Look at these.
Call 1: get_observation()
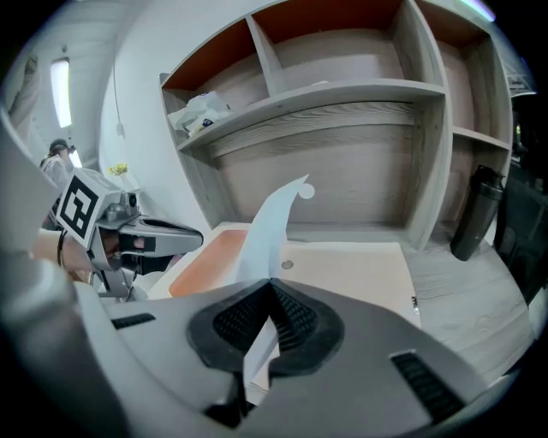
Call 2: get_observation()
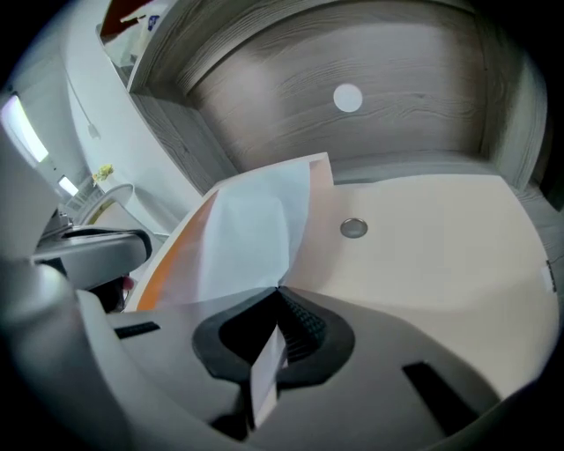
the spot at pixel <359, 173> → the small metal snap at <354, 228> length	118 millimeters
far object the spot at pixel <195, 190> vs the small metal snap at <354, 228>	the spot at pixel <195, 190>
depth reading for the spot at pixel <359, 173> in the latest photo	195 millimeters
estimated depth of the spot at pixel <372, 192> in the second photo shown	155 millimeters
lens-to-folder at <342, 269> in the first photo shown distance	249 millimeters
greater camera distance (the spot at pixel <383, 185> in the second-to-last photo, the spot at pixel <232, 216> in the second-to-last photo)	the spot at pixel <232, 216> in the second-to-last photo
